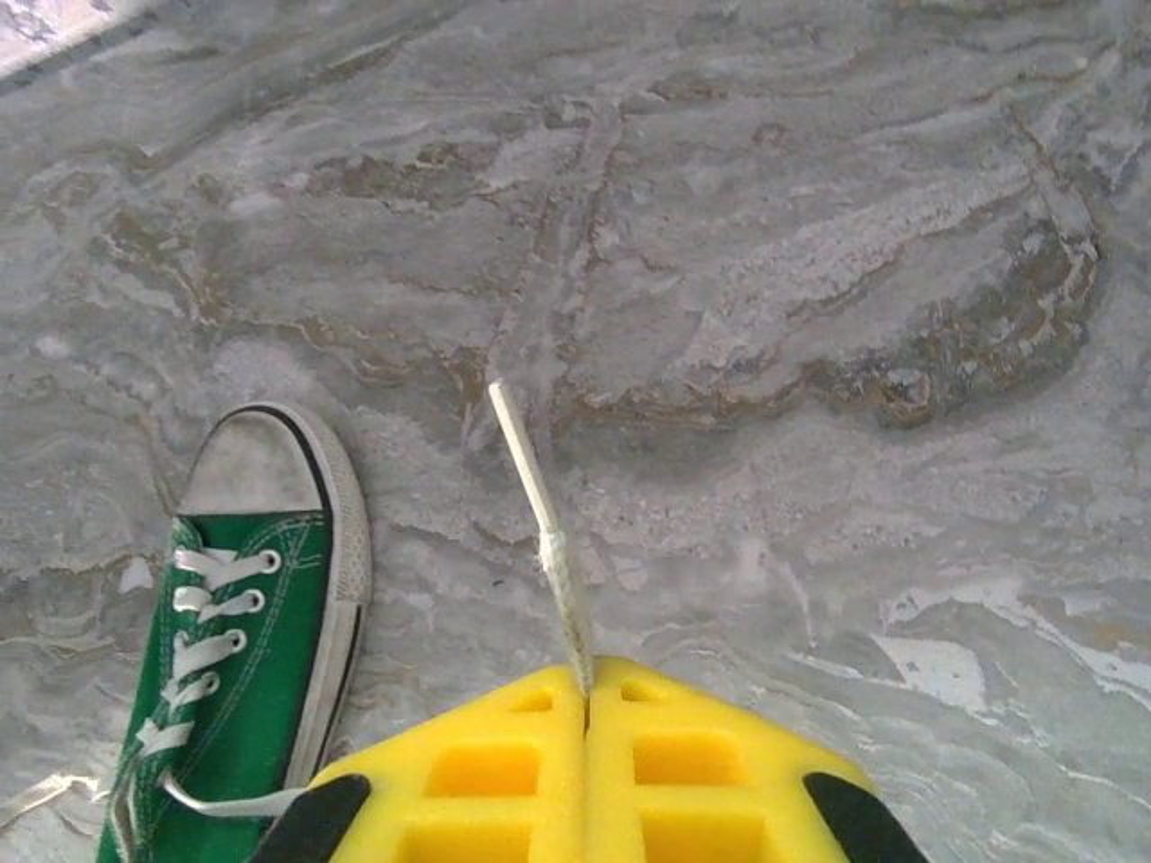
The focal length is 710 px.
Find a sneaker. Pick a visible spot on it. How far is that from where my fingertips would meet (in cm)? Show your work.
Where the fingertips would meet: at (585, 698), depth ≈ 9.3 cm
Sneaker: at (265, 592), depth ≈ 28.5 cm
Forward = object depth − fingertip depth = 28.5 − 9.3 = 19.2 cm
Right of the fingertips ≈ -12.9 cm
Down from the fingertips ≈ 3.0 cm
Straight-line distance = √(forward² + right² + down²) = √(19.2² + (-12.9)² + 3.0²) = 23.3 cm
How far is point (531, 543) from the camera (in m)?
0.292
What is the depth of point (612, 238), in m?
0.328
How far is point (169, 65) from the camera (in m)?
0.488
